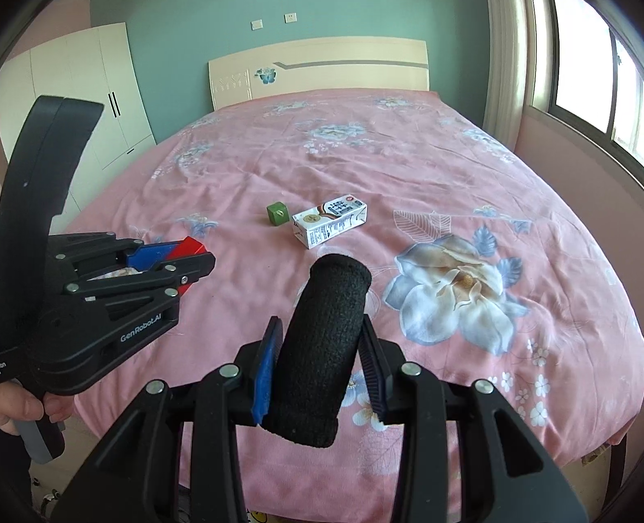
Q: I'd like the distance from the camera to the black foam roll seen at <321, 346>.
(A) 6.2 cm
(B) 9.3 cm
(C) 13.9 cm
A: B
Q: camera to the point at <216, 138> distance pls
(A) 59.7 cm
(B) 167.2 cm
(C) 99.9 cm
(D) 35.7 cm
A: C
Q: Which is closer: the point at <505, 229>, the point at <416, 428>?
(A) the point at <505, 229>
(B) the point at <416, 428>
A: B
Q: Looking at this photo, what's the depth of the point at <379, 221>?
(A) 42.0 cm
(B) 29.9 cm
(C) 59.2 cm
(D) 83.3 cm
A: A
Q: What's the depth to the point at <108, 202>?
(A) 44.0 cm
(B) 68.7 cm
A: B
Q: In this image, which is closer: the point at <406, 89> or the point at <154, 171>?
(A) the point at <154, 171>
(B) the point at <406, 89>
A: A
